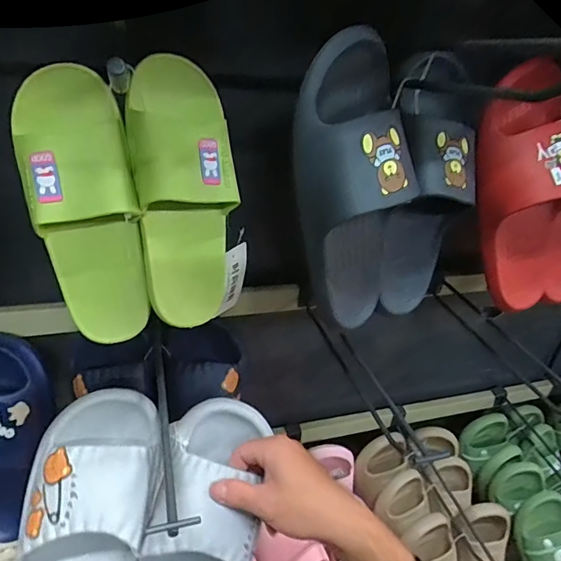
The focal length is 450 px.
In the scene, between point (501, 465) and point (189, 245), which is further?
point (501, 465)

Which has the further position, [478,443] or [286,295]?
[478,443]

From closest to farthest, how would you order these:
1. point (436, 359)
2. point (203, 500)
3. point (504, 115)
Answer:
point (203, 500), point (504, 115), point (436, 359)

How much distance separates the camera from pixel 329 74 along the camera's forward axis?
0.38m

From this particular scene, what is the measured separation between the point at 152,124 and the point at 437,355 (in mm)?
961

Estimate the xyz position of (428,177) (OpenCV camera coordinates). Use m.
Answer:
(0.144, -0.100, 0.434)

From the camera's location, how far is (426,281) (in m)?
0.54

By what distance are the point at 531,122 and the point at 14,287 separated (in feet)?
2.28

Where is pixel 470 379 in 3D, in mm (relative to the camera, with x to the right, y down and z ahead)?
(463, 242, 1087)

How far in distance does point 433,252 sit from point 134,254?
0.34 meters

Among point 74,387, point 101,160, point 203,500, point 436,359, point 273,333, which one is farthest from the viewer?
point 436,359

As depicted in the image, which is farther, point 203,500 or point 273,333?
point 273,333

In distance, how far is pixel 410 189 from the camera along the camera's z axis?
41.3 centimetres

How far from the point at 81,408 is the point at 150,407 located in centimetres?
6.9

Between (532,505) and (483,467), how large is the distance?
5.67 inches

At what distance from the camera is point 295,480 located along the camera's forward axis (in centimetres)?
40.0

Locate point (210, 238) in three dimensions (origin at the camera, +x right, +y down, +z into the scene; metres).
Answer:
(-0.068, -0.040, 0.430)

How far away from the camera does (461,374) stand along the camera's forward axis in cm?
110.0

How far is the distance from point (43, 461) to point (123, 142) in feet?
1.02

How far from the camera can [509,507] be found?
95.8 cm

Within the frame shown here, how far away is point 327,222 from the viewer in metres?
0.40

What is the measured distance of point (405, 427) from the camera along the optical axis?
0.94 m

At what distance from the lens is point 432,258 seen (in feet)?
1.72
